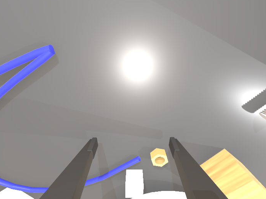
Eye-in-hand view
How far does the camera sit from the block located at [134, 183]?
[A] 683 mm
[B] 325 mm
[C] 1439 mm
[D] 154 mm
D
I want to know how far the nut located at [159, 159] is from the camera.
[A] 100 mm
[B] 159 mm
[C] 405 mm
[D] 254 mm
B
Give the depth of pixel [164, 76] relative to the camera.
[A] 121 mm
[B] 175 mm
A
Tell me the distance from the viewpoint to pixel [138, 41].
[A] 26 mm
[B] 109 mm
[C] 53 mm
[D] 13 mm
B
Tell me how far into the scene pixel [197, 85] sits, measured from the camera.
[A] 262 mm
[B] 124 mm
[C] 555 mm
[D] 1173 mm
B
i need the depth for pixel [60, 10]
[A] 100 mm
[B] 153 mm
A
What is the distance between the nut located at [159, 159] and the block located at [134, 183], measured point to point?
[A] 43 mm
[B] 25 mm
A
